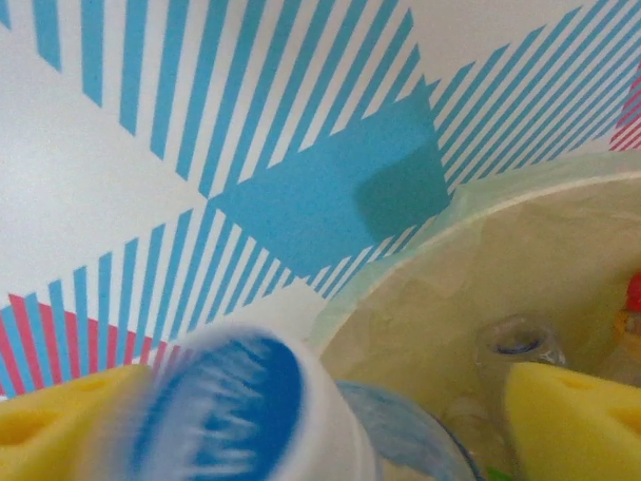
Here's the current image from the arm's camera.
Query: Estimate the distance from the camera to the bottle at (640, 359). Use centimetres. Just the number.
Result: 19.4
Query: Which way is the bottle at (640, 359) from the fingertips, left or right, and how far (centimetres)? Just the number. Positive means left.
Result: -14.7
